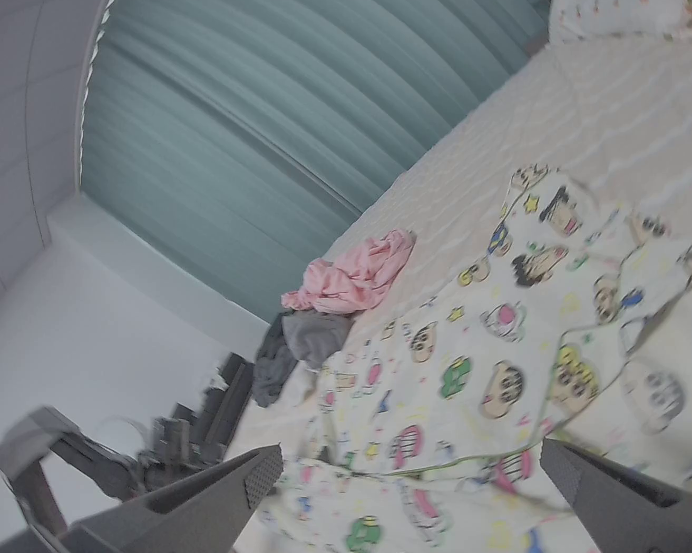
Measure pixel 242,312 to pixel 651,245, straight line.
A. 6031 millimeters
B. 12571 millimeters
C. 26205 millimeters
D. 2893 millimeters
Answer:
D.
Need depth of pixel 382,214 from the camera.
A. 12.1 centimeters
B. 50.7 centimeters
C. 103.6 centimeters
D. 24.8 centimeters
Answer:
C.
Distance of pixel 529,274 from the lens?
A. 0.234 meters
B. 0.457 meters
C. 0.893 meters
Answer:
A.
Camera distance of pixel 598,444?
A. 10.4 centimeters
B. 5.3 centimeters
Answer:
A.
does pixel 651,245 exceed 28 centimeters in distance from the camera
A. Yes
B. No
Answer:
B.
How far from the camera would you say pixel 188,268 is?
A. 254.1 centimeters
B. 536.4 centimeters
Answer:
A.
